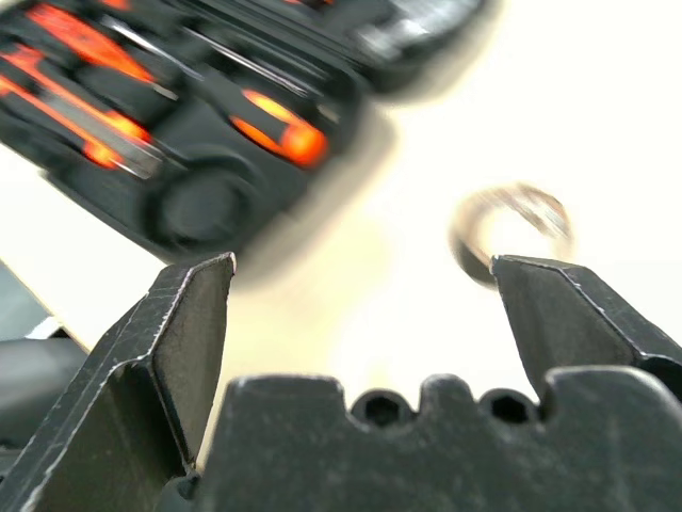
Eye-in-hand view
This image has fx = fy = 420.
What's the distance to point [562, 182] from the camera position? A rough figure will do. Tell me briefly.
The depth at point [562, 182] is 20 centimeters.
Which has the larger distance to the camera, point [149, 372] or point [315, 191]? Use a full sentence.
Between point [149, 372] and point [315, 191], the more distant from the lens is point [315, 191].
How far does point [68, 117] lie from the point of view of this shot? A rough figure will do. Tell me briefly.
Along the camera's viewing axis, point [68, 117] is 23 centimeters out.
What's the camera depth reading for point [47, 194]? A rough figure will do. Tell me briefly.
Point [47, 194] lies at roughly 23 centimeters from the camera.
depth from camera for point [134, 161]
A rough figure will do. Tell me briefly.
Point [134, 161] appears at a camera distance of 22 centimeters.
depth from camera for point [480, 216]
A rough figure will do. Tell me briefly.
Point [480, 216] appears at a camera distance of 20 centimeters.
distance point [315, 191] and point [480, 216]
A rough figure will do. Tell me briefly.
Straight-line distance, point [315, 191] to point [480, 216]: 8 centimeters.
